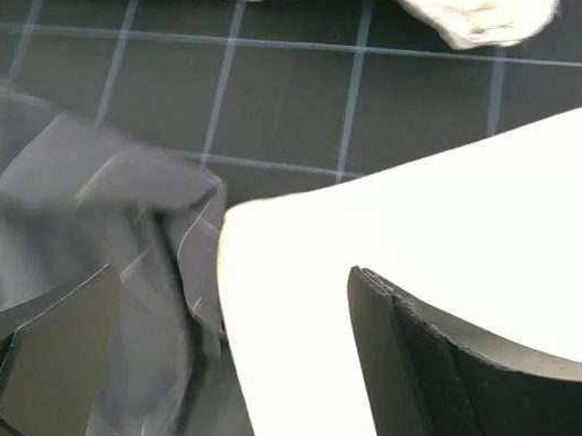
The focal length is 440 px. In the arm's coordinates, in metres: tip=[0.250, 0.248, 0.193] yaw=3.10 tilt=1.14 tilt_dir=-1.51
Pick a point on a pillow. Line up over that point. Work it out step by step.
Pillow: at (480, 2)
Spot straight below the gripper: (275, 306)
Error right in the picture: about 0.134 m
Error up in the picture: about 0.188 m
Picture right, in the arm's axes = (cos(yaw), sin(yaw)) = (cos(3.10), sin(3.10)) = (-0.999, 0.042)
Picture up, in the arm's axes = (-sin(yaw), cos(yaw)) = (-0.042, -0.999)
Move = error right * picture right + error up * picture up = 0.134 * (-0.999, 0.042) + 0.188 * (-0.042, -0.999) = (-0.142, -0.182) m
New position = tip + move = (0.250, 0.248) + (-0.142, -0.182) = (0.108, 0.066) m
Length of the move = sqrt((-0.142)^2 + (-0.182)^2) = 0.231 m
Lined up before moving (within 0.02 m)? 0.231 >= 0.02, so no
